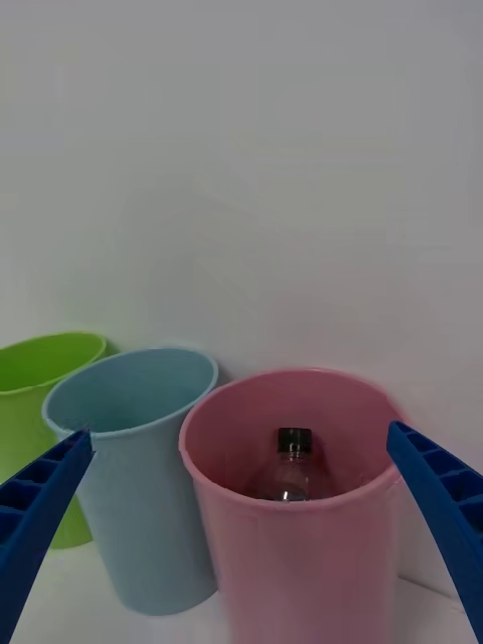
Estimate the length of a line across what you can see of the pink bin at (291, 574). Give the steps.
Actual size: about 13.2 cm
Opposite edges: (199, 506), (396, 506)
Size in the image = 396 - 199 = 197 px
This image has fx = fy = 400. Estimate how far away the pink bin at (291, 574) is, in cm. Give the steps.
Depth = focal length * actual size / size in the image = 400 * 13.2 / 197 = 26.8 cm
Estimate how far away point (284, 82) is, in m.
0.294
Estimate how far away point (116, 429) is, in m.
0.448
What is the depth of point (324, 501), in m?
0.219
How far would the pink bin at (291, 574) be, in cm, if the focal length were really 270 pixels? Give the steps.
Depth = focal length * actual size / size in the image = 270 * 13.2 / 197 = 18.1 cm
